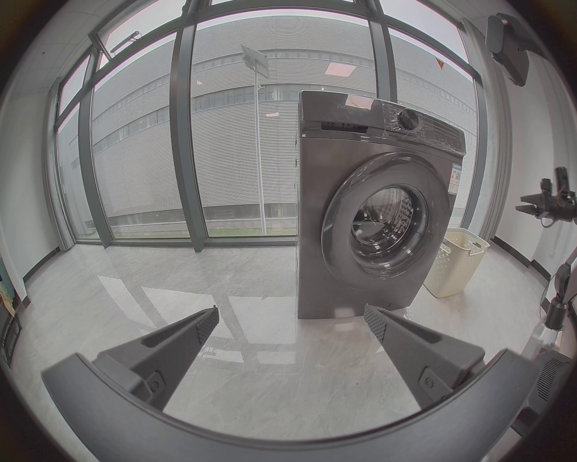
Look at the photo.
Camera-to-surface at (197, 294) range?
a) 160.7cm b) 53.3cm c) 77.0cm d) 111.2cm
Answer:
c)
The surface at (266, 235) from the surface at (418, 279), distance?
a) 207.8cm b) 109.1cm
Answer:
b)
Tell me the distance from the viewpoint to the surface at (423, 271).
a) 9.7cm b) 29.7cm c) 17.0cm d) 51.9cm
Answer:
d)
Compare the depth of the surface at (224, 252) and the surface at (418, 279). Which is farther?
a) the surface at (418, 279) b) the surface at (224, 252)
Answer:
b)
Checking: how far is the surface at (387, 299) from my camera right now?
a) 58.2cm b) 39.3cm
Answer:
a)
From where this photo was taken, how far away is the surface at (266, 235)?
a) 284.7cm b) 130.6cm c) 620.2cm
Answer:
b)
